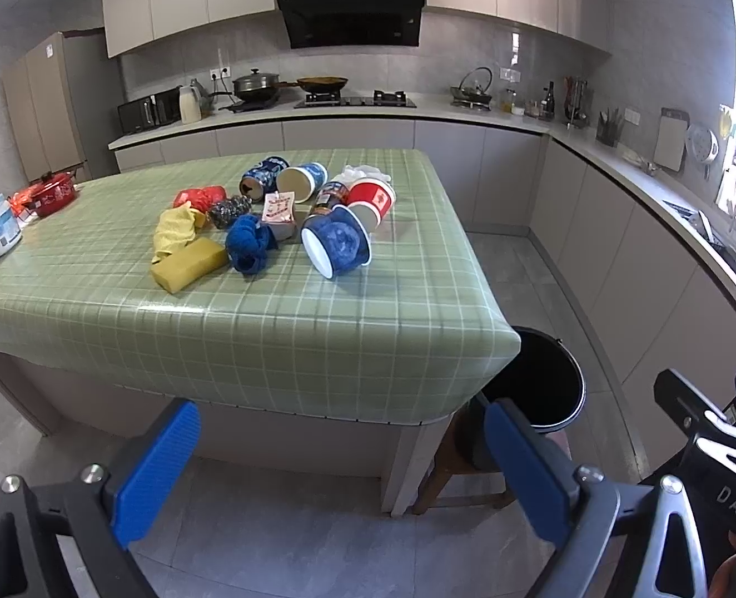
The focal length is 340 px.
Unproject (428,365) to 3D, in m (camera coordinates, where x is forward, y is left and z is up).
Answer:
(0.366, -0.068, -0.073)

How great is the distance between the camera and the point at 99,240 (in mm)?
510

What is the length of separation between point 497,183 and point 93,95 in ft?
9.451

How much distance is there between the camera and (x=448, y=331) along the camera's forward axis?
1.177 feet

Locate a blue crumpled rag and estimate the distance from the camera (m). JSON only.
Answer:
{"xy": [249, 242], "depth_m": 0.425}

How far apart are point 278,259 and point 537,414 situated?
1.998 feet

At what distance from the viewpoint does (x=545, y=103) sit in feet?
6.016

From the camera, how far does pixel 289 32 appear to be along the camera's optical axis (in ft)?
5.541

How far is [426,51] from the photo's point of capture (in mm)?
1856

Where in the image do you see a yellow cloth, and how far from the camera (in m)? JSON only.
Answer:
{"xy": [174, 226], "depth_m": 0.470}

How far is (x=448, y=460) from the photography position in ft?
2.197

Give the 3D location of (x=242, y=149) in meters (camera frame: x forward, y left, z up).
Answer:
(1.842, 0.755, 0.925)

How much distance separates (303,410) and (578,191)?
176.5 centimetres

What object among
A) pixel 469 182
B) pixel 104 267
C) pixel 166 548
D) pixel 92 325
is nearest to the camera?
pixel 92 325

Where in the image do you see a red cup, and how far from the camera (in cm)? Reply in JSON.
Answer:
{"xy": [372, 198], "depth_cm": 48.4}

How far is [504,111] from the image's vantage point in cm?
200.4

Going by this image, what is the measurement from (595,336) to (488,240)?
0.993m

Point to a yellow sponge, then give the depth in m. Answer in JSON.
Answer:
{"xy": [188, 270], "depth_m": 0.396}

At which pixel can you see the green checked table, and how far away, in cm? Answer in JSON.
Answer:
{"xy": [248, 330], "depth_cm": 35.9}

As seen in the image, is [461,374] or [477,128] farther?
[477,128]

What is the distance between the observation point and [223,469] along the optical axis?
1011mm

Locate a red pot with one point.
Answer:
[50, 192]
